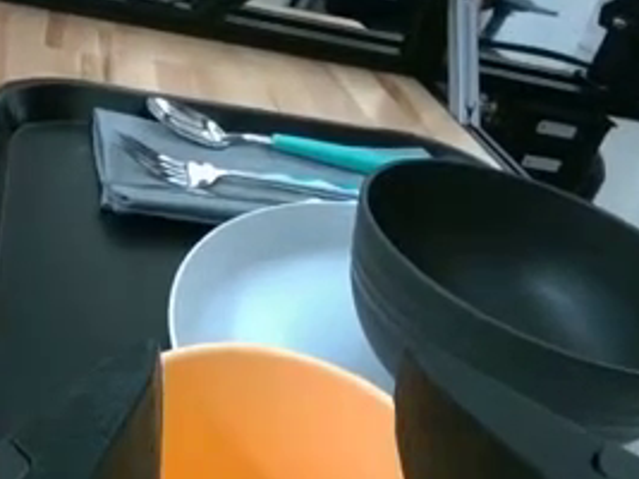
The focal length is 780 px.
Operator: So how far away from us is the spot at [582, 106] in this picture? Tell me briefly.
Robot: About 87.2 centimetres from the camera.
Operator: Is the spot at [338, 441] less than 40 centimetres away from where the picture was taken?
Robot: yes
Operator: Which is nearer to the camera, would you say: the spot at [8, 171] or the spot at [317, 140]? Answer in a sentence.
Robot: The nearer one is the spot at [8, 171].
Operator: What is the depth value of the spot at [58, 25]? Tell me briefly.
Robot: Approximately 64.4 centimetres.
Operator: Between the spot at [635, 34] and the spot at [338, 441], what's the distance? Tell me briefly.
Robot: Somewhere around 78.1 centimetres.
